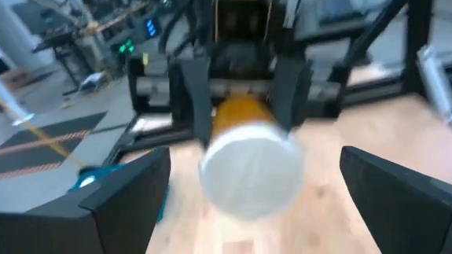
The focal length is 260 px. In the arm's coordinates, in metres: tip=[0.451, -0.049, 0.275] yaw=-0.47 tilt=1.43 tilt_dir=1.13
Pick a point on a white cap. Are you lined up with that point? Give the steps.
White cap: at (251, 167)
Spot straight below the gripper: (257, 159)
Error right in the image ~ -0.003 m
Error up in the image ~ -0.004 m
Image right, in the arm's axes = (cos(yaw), sin(yaw)) = (cos(-0.47), sin(-0.47)) = (0.892, -0.453)
Image up, in the arm's axes = (-sin(yaw), cos(yaw)) = (0.453, 0.892)
Move = error right * image right + error up * image up = -0.003 * (0.892, -0.453) + (-0.004) * (0.453, 0.892) = (-0.004, -0.002) m
Target = tip + move = (0.451, -0.049) + (-0.004, -0.002) = (0.447, -0.051) m
Distance to move = sqrt((-0.004)**2 + (-0.002)**2) = 0.004 m
Lined up (within 0.02 m)? 0.004 < 0.02, so yes
